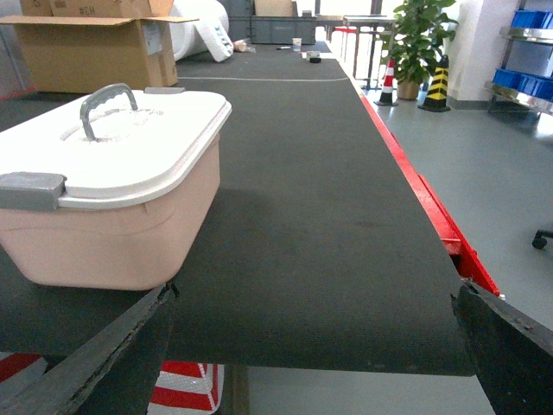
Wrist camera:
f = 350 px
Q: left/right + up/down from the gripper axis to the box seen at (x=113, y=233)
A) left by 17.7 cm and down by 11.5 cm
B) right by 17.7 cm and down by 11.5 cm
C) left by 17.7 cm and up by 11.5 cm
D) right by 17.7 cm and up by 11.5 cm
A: A) left by 17.7 cm and down by 11.5 cm
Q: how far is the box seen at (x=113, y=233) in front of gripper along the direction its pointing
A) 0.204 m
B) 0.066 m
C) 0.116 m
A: A) 0.204 m
